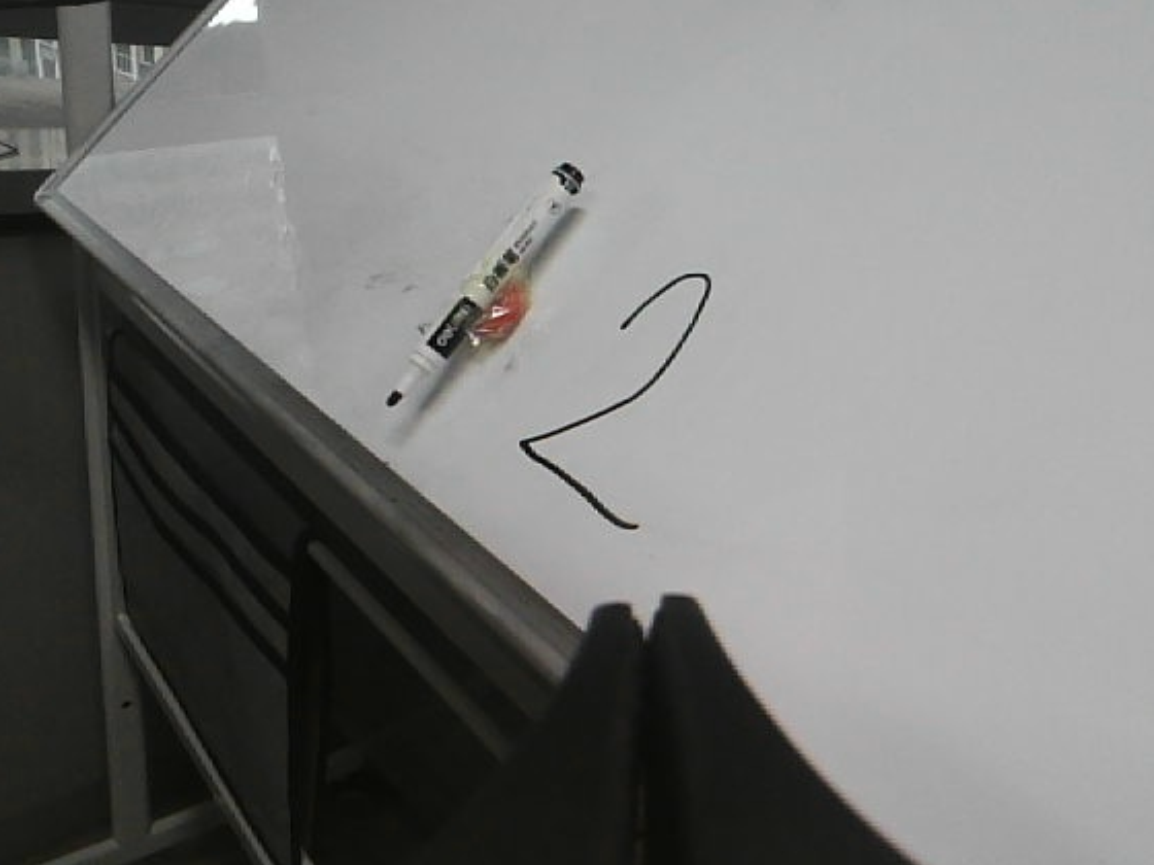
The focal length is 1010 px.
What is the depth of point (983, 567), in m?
0.30
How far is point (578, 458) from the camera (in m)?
0.40
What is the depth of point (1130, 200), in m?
0.34
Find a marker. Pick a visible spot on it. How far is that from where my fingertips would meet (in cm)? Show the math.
Where the fingertips would meet: at (663, 674), depth ≈ 11.7 cm
Marker: at (532, 225), depth ≈ 45.9 cm
Forward = object depth - fingertip depth = 45.9 - 11.7 = 34.2 cm
Right of the fingertips ≈ -5.7 cm
Down from the fingertips ≈ -11.1 cm
Distance = sqrt(forward^2 + right^2 + down^2) = sqrt(34.2^2 + (-5.7)^2 + (-11.1)^2) = 36.4 cm
